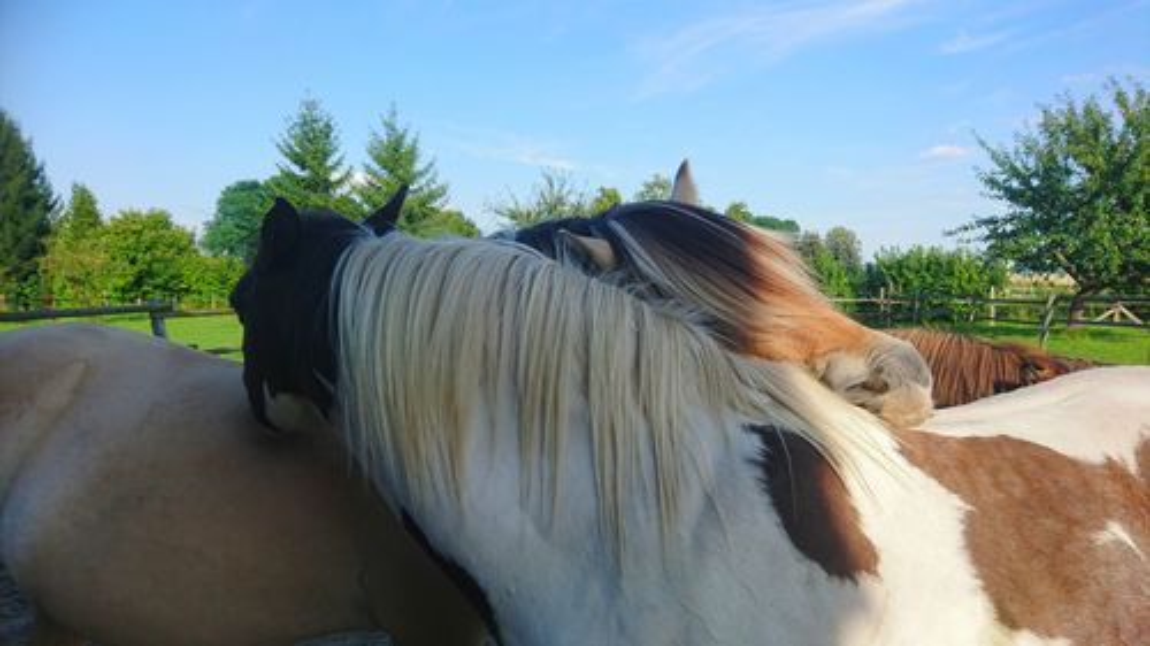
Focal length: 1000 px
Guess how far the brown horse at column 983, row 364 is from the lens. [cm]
266 cm

